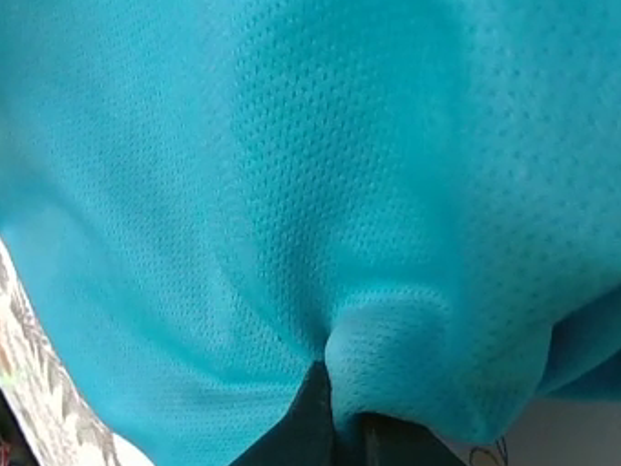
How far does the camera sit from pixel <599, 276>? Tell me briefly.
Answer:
The camera is 0.080m from pixel <599, 276>.
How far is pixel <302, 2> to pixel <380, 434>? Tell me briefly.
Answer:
Somewhere around 0.059m.
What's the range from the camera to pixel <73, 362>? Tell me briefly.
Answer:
Depth: 0.215m.
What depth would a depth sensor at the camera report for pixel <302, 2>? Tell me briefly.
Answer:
The camera is 0.097m from pixel <302, 2>.
